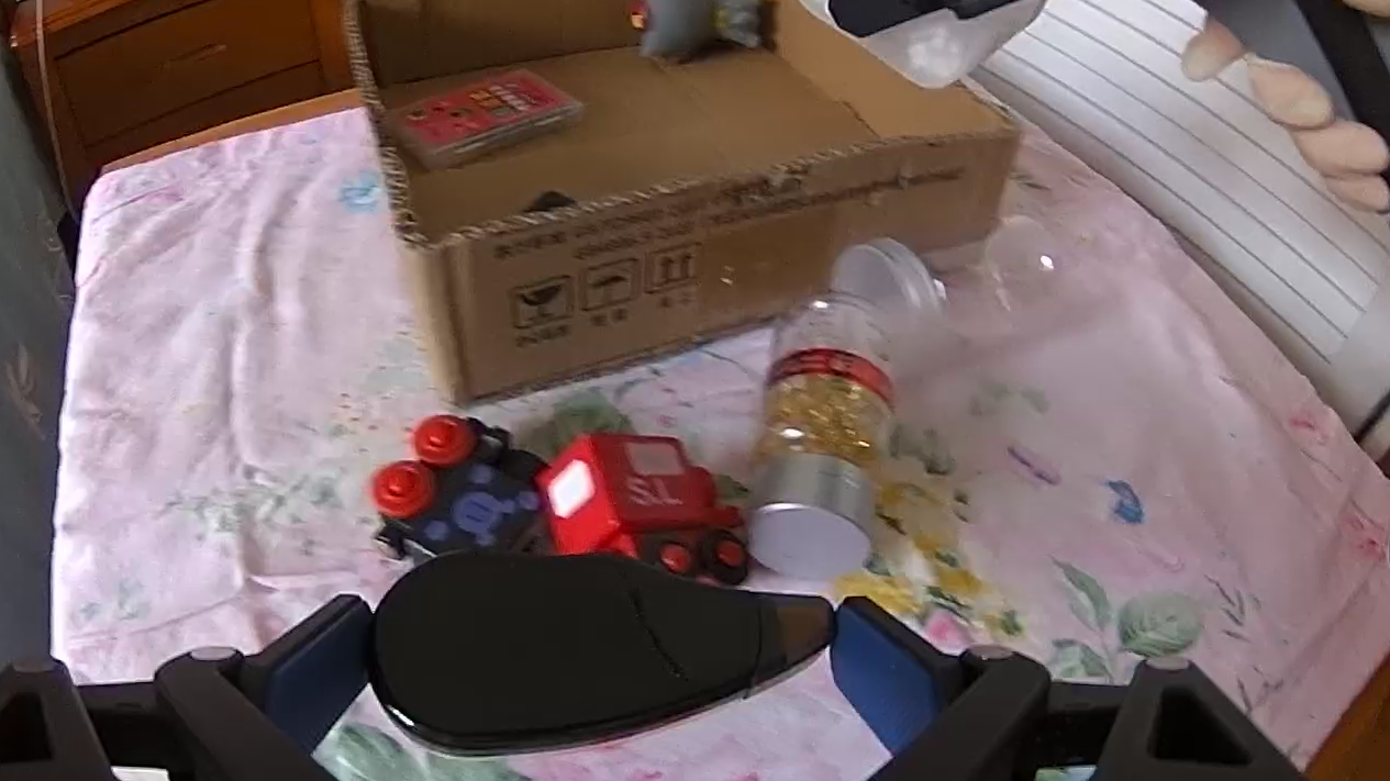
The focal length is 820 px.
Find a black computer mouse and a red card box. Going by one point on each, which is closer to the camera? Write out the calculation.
Black computer mouse: at (582, 655), depth ≈ 13.6 cm
Red card box: at (489, 116), depth ≈ 37.8 cm
Compare the depths: 13.6 < 37.8
Closer: black computer mouse
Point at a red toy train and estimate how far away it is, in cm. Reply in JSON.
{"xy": [637, 506], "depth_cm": 21.9}
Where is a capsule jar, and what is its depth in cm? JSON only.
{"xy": [824, 446], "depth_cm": 23.5}
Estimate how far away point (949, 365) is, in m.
0.312
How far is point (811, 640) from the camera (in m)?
0.138
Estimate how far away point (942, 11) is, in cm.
18.5
